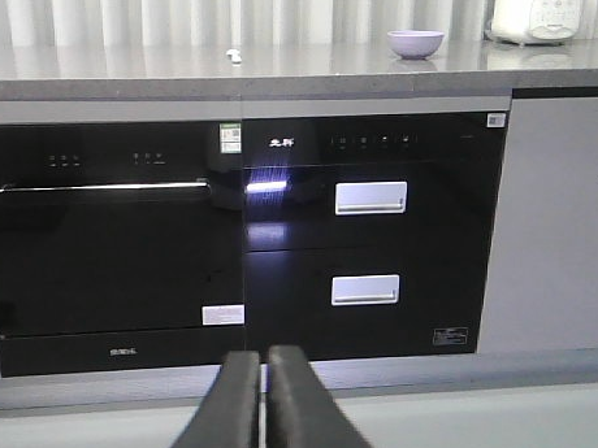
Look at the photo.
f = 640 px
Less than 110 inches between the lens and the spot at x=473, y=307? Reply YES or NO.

YES

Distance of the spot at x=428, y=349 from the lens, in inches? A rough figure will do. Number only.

66

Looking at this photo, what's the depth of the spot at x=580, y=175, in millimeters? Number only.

1531

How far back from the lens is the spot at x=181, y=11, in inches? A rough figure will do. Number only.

75

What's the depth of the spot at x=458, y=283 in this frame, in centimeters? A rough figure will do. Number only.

161

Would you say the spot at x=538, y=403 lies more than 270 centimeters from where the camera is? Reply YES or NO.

NO

